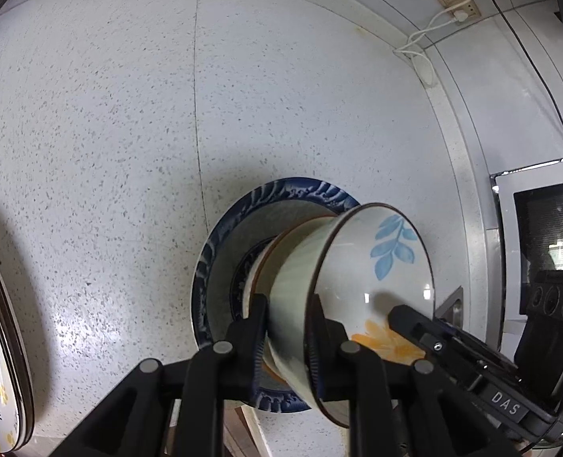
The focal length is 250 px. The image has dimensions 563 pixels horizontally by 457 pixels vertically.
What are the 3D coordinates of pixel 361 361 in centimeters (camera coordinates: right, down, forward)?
(2.5, 4.2, 6.6)

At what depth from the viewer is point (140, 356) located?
12.9cm

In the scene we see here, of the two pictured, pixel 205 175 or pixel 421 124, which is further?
pixel 421 124

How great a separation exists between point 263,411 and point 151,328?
0.118 m

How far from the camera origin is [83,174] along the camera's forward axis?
0.126m

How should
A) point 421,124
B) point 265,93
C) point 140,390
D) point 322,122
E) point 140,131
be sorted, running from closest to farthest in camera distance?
point 140,390
point 140,131
point 265,93
point 322,122
point 421,124

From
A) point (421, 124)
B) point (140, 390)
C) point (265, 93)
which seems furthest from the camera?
point (421, 124)

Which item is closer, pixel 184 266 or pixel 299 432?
pixel 184 266

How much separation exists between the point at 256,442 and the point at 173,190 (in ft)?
0.735

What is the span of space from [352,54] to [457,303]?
0.496 meters

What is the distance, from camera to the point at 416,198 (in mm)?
322

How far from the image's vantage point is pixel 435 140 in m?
0.415

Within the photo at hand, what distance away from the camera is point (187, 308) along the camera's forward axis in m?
0.153

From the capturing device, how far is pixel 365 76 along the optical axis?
312 millimetres

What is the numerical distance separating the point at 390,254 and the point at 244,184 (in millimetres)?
121

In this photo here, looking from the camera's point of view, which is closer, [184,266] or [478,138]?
[184,266]

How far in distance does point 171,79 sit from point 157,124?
0.049 meters

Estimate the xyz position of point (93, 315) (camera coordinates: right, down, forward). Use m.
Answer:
(-0.125, 0.056, 0.118)

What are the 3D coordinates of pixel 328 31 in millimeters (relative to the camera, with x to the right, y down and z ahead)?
(71, -312, 288)

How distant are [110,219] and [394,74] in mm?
509

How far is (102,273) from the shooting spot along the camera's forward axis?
0.127m

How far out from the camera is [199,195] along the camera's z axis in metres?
0.169

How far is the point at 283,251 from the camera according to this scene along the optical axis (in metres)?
0.133
